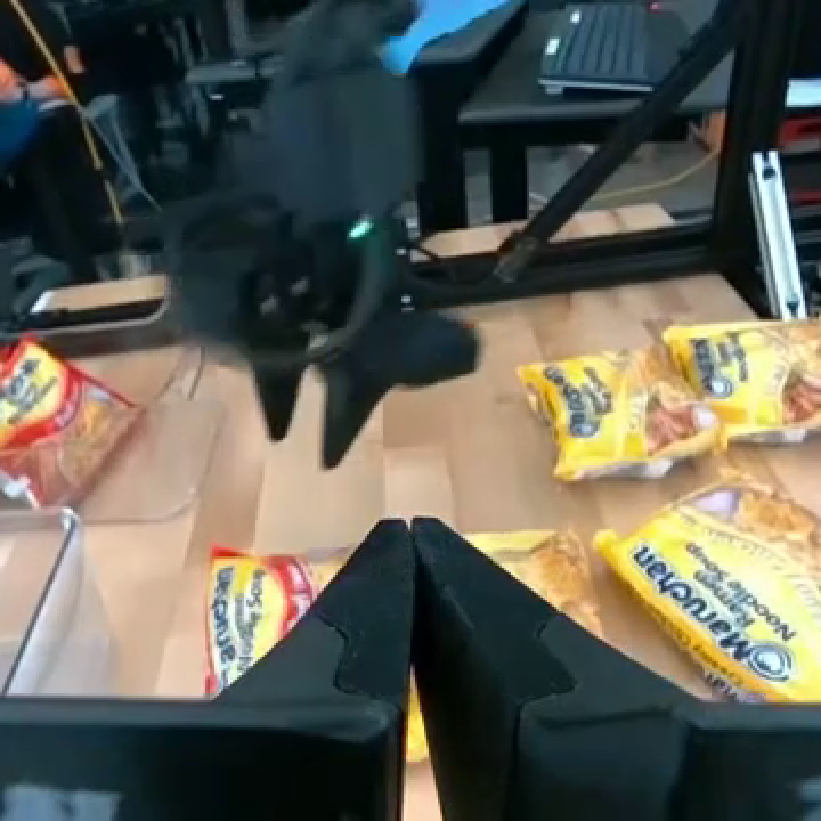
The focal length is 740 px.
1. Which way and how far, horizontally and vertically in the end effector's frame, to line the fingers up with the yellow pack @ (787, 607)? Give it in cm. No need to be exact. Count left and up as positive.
(-22, -16)
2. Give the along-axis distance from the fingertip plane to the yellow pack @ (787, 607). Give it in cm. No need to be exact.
22
